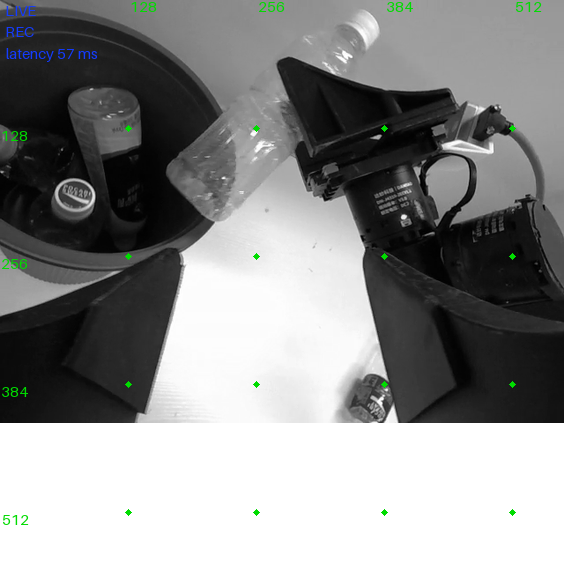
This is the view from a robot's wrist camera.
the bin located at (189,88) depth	35.1 centimeters
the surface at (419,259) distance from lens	23.4 centimeters
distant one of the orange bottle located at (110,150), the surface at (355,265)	the surface at (355,265)
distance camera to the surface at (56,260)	23.0 centimeters
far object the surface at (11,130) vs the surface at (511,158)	the surface at (511,158)
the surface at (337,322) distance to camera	67.6 centimeters
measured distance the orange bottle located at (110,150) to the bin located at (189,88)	10.2 centimeters
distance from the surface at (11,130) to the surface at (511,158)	86.4 centimeters
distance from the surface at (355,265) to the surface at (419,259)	54.1 centimeters
